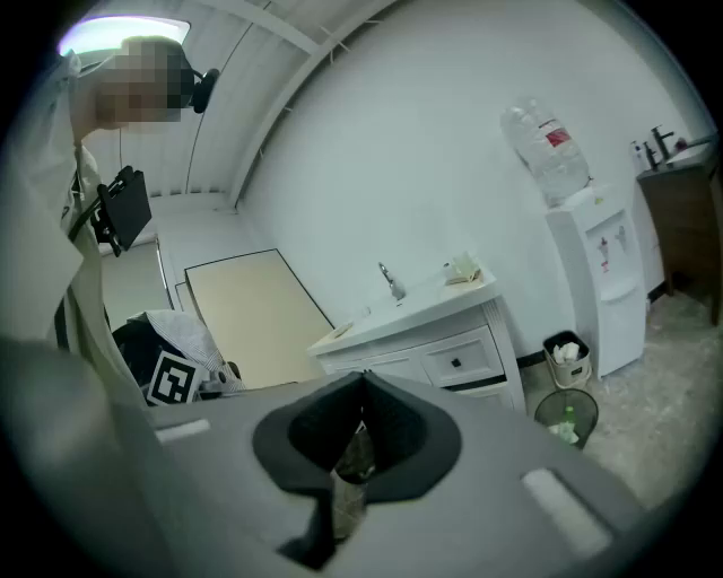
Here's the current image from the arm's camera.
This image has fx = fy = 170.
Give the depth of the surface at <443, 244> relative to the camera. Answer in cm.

86.2 centimetres from the camera.

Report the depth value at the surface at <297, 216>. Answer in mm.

The surface at <297, 216> sits about 1353 millimetres away.

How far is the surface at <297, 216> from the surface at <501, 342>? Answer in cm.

About 157.0 centimetres, straight-line.

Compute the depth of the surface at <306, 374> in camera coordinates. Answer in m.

Approximately 1.133 metres.

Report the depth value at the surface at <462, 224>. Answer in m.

I'd say 0.778 metres.

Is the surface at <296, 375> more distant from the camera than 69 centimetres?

yep

